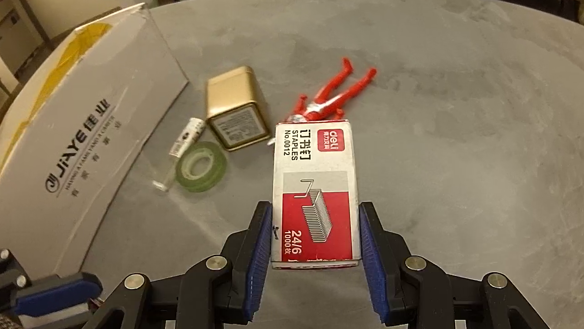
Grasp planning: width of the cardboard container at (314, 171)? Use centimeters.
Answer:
3.6 centimetres
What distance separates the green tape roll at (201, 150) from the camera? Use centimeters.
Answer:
24.4 centimetres
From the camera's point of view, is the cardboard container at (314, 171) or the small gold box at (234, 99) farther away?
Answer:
The small gold box
